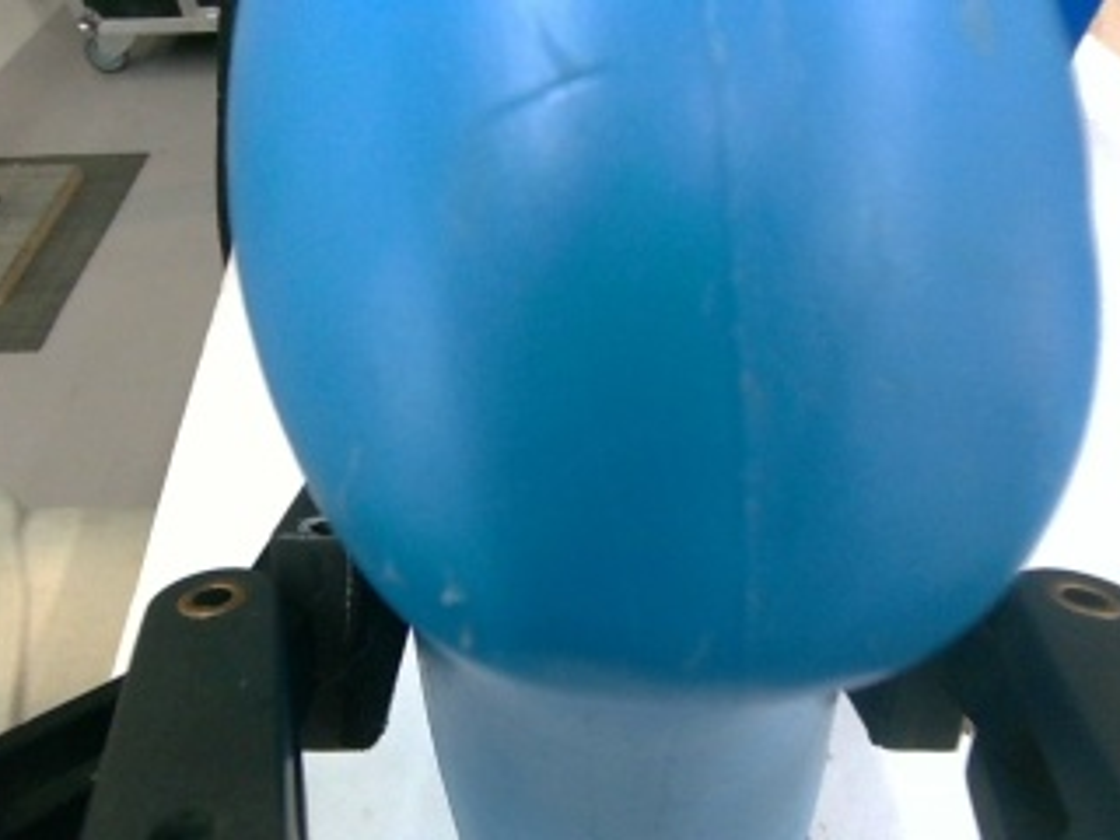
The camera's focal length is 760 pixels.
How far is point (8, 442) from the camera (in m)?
1.141
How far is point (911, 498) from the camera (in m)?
0.052
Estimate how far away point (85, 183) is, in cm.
160.6
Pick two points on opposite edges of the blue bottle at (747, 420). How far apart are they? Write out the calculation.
Real size ≈ 5.9 cm
Edge pixels: (281, 420), (1086, 420)
Apparent size = 1086 - 281 = 805 px
